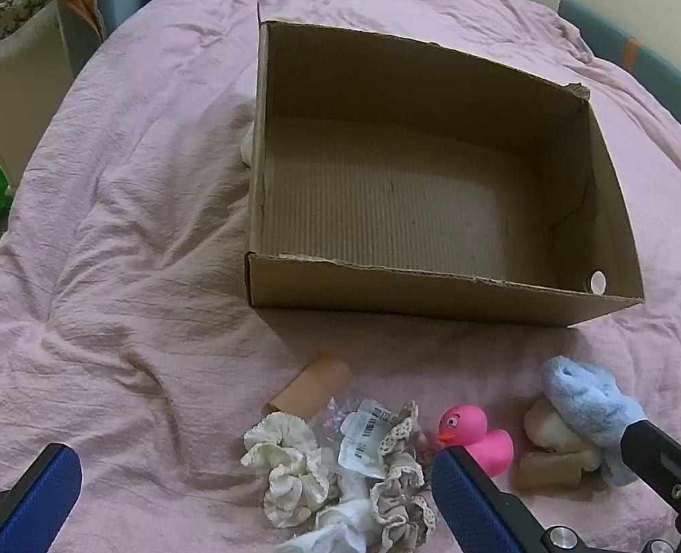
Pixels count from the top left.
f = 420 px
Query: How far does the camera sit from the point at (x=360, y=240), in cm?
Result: 32.2 cm
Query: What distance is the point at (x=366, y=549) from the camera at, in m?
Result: 0.178 m
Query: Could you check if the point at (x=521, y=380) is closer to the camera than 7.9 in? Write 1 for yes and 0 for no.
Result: 0
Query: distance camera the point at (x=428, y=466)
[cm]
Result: 21.3 cm
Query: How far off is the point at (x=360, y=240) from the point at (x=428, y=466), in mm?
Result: 174 mm
